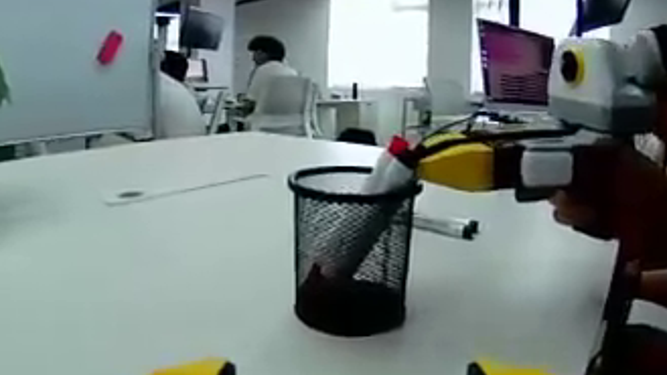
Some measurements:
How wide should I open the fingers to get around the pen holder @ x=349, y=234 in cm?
7.2 centimeters

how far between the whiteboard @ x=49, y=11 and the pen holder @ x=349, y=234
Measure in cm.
134.6 centimeters

